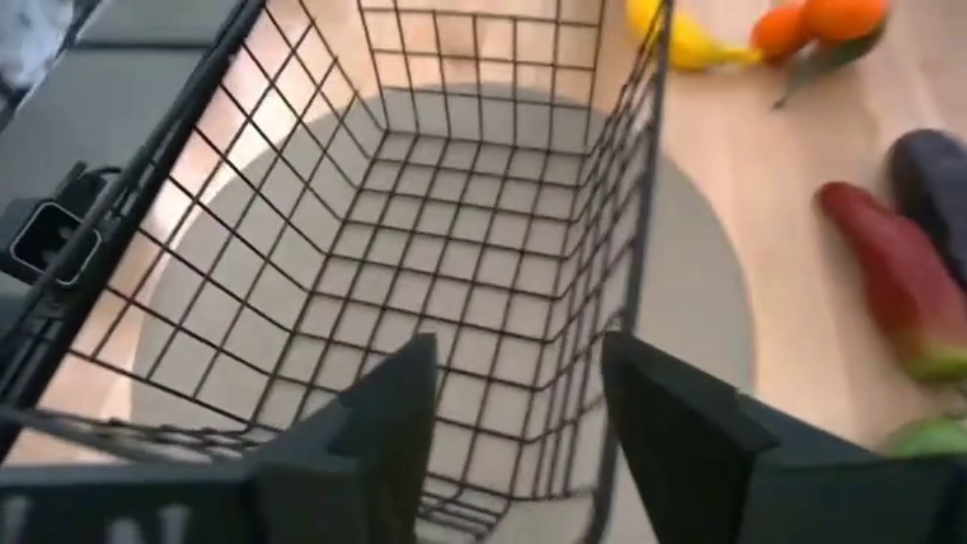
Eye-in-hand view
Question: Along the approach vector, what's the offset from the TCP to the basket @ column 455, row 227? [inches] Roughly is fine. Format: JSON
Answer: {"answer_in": 9}

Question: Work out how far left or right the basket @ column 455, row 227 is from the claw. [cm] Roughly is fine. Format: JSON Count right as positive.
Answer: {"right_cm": -3}

